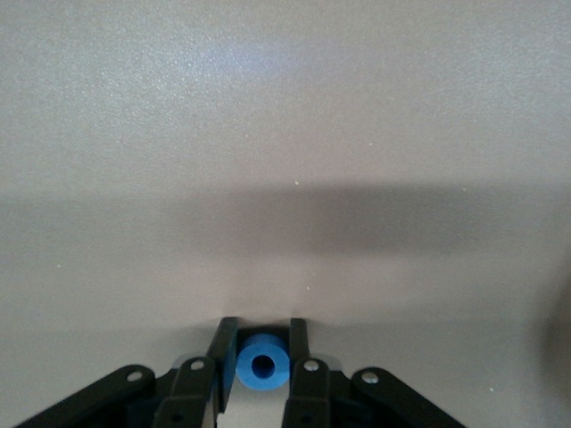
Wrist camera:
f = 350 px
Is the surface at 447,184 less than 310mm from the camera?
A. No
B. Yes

B.

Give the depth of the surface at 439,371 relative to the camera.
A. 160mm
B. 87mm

A.

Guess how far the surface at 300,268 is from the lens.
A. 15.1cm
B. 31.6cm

A.

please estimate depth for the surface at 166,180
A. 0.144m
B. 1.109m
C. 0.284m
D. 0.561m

A.

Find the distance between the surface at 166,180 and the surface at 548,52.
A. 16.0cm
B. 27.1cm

A.

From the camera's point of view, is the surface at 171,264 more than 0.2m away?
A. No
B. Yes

A.

